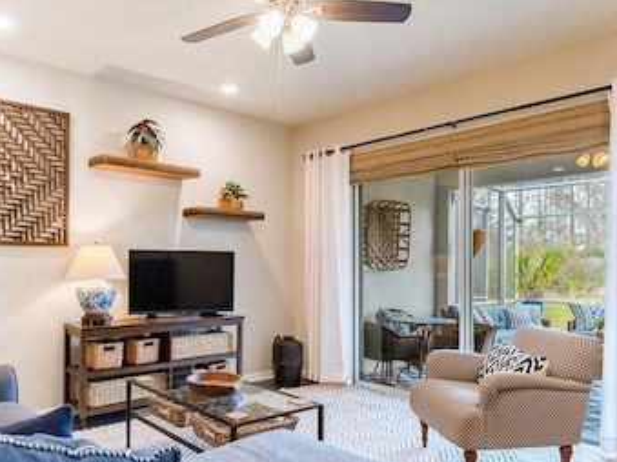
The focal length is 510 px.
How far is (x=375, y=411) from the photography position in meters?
4.03

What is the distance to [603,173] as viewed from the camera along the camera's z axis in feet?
12.5

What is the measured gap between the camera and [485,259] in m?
4.47

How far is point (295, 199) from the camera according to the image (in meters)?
5.57

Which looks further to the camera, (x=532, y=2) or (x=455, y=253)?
(x=455, y=253)

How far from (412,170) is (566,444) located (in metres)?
2.45

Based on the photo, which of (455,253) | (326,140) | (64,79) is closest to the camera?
(64,79)

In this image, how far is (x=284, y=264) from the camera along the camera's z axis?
5.44 m

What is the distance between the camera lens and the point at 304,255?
532 centimetres

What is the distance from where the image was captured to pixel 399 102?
15.6ft

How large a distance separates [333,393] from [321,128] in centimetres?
269

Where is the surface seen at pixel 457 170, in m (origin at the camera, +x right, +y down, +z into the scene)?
(1.19, -0.48, 4.37)

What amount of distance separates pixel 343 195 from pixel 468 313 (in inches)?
62.3

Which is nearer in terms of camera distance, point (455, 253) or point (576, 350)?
point (576, 350)

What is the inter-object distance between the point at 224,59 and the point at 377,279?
2.57m

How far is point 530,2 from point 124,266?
335cm

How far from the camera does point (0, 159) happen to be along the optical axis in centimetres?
344

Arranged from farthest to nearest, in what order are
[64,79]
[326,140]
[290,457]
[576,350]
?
[326,140], [64,79], [576,350], [290,457]

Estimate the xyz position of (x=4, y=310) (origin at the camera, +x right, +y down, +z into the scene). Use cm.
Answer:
(-220, 57, 342)

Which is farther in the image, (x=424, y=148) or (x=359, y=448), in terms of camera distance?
(x=424, y=148)

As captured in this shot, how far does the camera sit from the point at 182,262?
424cm

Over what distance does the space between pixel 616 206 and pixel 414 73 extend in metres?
1.73

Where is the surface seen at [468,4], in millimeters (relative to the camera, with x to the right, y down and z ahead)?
(901, -1295, 3161)
